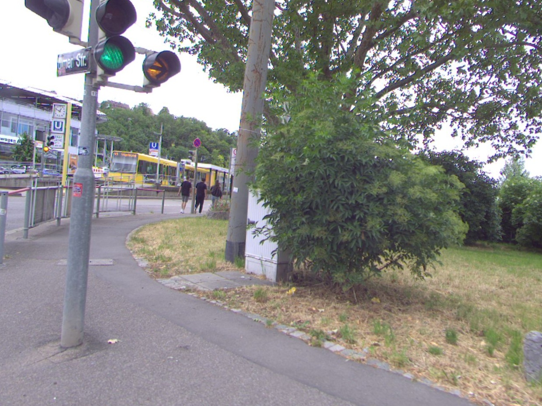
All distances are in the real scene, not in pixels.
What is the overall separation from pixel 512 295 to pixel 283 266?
427cm

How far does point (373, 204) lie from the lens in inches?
192

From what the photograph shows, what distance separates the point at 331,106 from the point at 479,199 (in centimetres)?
1423

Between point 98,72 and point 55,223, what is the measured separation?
9.30 m

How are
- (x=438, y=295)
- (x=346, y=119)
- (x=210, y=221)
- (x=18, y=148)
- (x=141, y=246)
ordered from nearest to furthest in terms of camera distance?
(x=346, y=119) < (x=438, y=295) < (x=141, y=246) < (x=210, y=221) < (x=18, y=148)

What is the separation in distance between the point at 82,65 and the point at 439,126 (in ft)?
62.6

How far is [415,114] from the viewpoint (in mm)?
5866

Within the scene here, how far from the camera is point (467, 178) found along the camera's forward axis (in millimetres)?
17016

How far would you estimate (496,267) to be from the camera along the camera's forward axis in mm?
10727

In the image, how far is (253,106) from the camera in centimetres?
716

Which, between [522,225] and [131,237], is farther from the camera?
[522,225]

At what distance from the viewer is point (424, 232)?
194 inches

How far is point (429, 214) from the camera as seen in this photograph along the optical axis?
5.01m

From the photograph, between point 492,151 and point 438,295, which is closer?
point 438,295

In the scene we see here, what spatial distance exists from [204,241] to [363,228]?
5441 millimetres

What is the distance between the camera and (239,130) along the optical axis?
725cm

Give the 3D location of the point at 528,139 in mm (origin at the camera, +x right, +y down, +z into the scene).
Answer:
(11274, -2670, 17781)

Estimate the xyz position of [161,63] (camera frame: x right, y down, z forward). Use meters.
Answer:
(-0.92, -1.14, 3.79)

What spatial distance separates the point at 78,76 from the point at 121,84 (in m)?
0.32

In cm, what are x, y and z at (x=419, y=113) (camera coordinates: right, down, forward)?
(209, -122, 589)

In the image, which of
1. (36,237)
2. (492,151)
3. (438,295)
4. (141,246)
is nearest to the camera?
(438,295)

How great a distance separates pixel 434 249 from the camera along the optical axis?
5195 millimetres

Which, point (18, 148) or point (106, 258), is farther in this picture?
point (18, 148)
